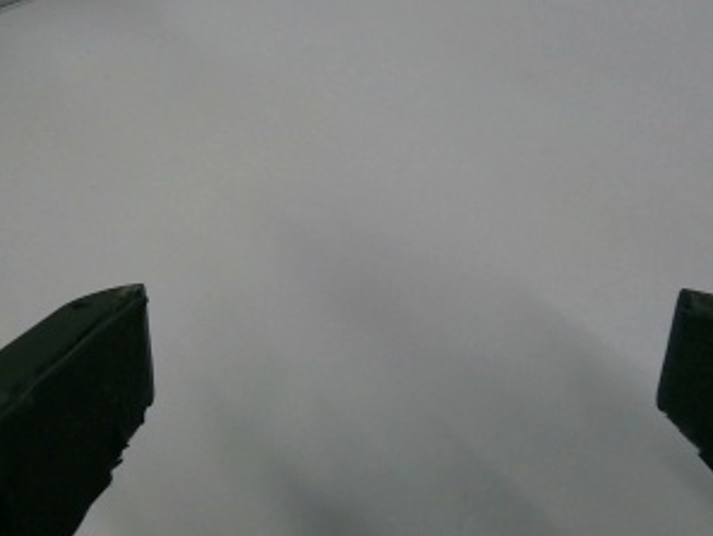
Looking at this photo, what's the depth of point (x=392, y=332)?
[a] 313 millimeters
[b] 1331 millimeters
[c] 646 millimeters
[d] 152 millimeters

[d] 152 millimeters

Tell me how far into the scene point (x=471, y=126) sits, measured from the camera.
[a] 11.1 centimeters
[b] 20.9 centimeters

[b] 20.9 centimeters

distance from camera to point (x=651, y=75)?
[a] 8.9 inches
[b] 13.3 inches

[a] 8.9 inches

